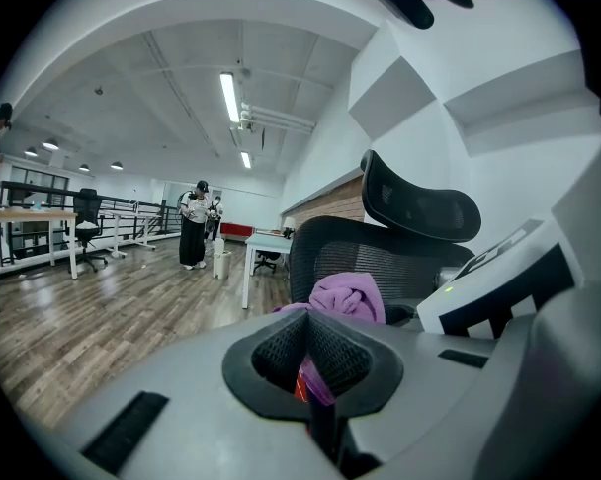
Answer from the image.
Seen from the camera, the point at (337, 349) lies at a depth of 7.5 centimetres.
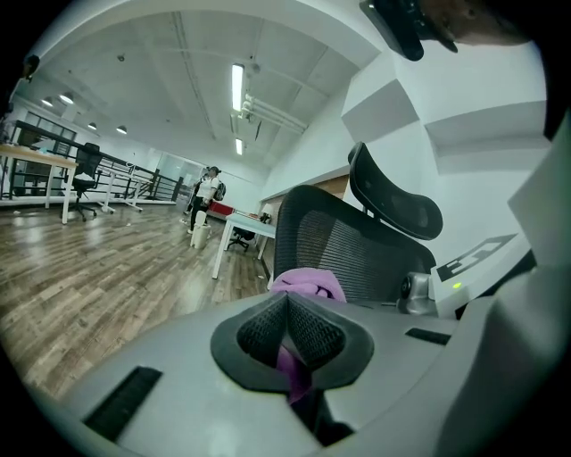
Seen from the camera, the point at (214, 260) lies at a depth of 193.1 centimetres.
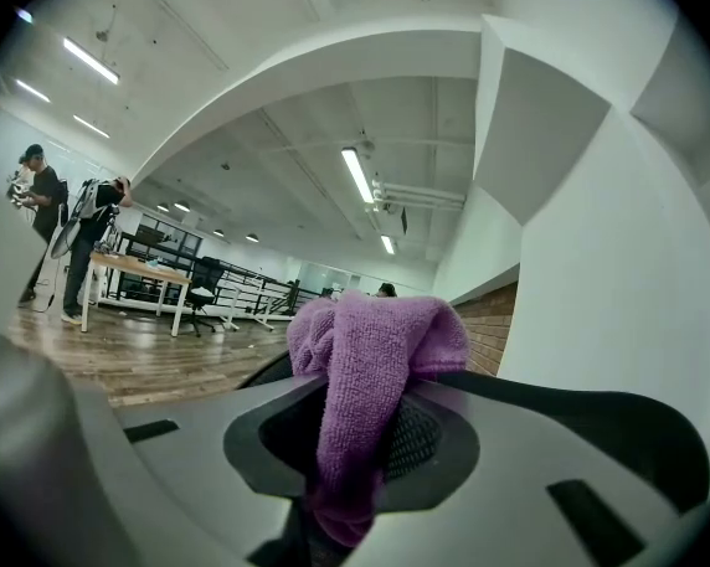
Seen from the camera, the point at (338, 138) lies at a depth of 231.6 centimetres.
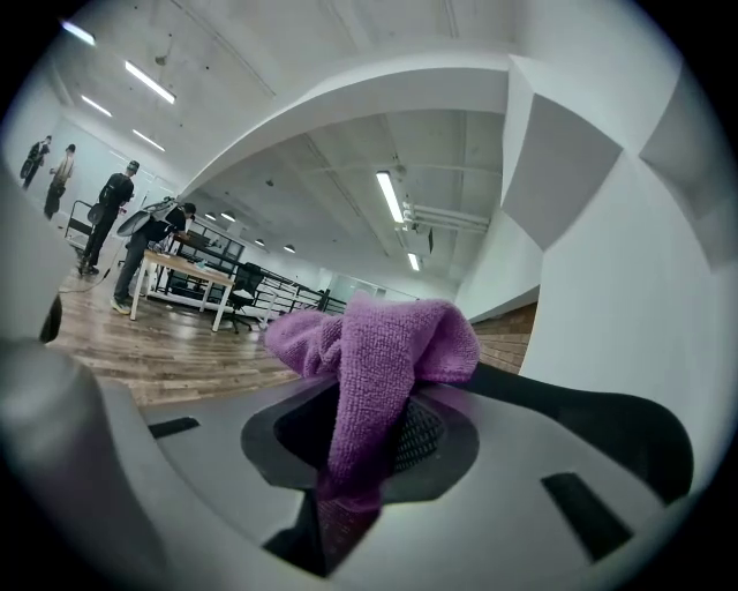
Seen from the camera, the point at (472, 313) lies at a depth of 176.7 centimetres.
